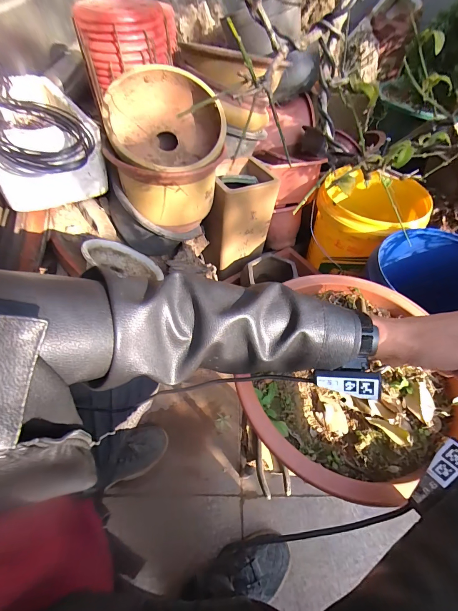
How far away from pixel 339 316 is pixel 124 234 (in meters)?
0.684

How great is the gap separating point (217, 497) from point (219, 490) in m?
0.016

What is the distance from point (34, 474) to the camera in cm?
21.7

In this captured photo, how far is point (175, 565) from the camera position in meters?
0.647

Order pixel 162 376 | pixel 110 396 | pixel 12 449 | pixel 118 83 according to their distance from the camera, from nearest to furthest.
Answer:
pixel 12 449, pixel 162 376, pixel 110 396, pixel 118 83

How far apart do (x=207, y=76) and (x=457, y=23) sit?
0.643 metres

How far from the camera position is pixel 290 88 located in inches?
39.34

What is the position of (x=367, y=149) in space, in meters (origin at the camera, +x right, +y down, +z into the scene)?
(0.116, -0.131, 0.249)

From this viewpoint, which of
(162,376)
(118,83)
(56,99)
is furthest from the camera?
(56,99)

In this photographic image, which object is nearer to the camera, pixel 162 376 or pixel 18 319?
pixel 18 319

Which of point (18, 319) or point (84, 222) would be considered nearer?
point (18, 319)

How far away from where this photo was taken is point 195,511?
716 millimetres

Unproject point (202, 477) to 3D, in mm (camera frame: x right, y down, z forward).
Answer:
(-68, 444, 762)

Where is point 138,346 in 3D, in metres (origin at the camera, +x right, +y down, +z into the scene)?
(-0.079, 0.036, 0.257)

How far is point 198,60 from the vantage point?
84.8cm

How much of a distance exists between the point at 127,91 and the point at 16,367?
780 mm

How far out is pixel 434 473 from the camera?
251 mm

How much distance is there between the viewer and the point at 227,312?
0.285 meters

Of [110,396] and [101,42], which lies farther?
[101,42]

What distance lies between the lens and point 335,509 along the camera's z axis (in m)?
0.705

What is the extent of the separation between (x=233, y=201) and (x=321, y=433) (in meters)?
0.627

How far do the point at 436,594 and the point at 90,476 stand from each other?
27.9 centimetres

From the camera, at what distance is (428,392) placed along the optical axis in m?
0.385
